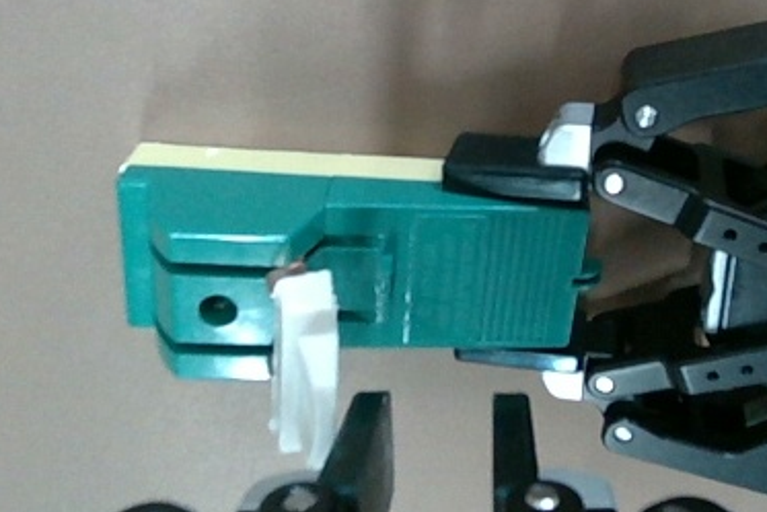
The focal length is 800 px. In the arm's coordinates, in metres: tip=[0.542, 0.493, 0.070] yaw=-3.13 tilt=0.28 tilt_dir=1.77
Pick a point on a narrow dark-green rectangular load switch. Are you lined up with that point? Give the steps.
Narrow dark-green rectangular load switch: pixel (434, 268)
Going straight down, the gripper lands at: (439, 316)
Gap right in the picture ≈ 0.000 m
Gap up in the picture ≈ 0.014 m
Picture right, in the arm's axes = (cos(yaw), sin(yaw)) = (cos(-3.13), sin(-3.13)) = (-1.000, -0.012)
Picture up, in the arm's axes = (-sin(yaw), cos(yaw)) = (0.012, -1.000)
Move = gap right × picture right + gap up × picture up = 0.000 × (-1.000, -0.012) + 0.014 × (0.012, -1.000) = (0.000, -0.014) m
Goal = tip + move = (0.542, 0.493) + (0.000, -0.014) = (0.542, 0.479) m
Distance to move = √(0.000² + (-0.014)²) = 0.014 m
Lined up (within 0.02 m)? 0.014 < 0.02, so yes
